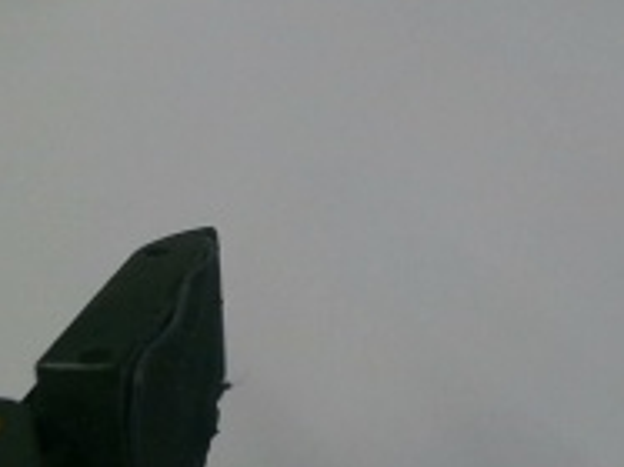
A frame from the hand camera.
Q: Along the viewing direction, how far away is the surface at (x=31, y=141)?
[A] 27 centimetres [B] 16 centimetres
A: [A]
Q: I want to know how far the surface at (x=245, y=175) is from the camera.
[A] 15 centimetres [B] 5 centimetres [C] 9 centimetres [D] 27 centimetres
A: [D]
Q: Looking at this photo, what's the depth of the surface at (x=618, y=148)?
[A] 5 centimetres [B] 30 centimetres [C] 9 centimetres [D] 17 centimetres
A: [B]
